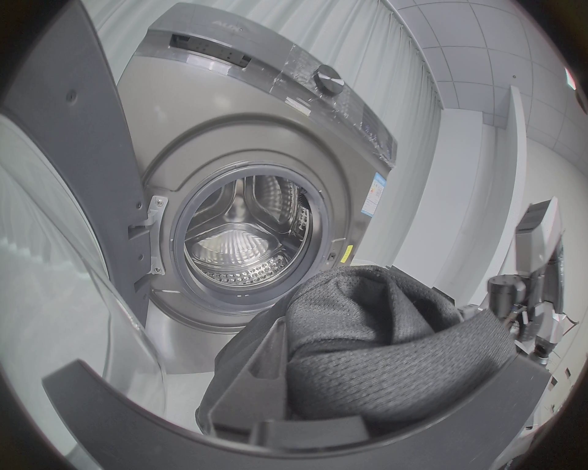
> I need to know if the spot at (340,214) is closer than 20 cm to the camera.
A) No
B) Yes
A
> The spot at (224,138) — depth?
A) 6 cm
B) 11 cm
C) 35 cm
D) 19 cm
D
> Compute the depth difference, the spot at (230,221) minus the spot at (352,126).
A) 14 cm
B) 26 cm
B
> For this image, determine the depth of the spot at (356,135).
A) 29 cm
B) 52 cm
A
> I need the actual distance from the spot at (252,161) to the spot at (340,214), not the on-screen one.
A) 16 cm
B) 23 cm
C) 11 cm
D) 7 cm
B
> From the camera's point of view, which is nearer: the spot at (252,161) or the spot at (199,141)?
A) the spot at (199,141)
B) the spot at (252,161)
A
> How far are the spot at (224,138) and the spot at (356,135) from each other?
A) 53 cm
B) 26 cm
B
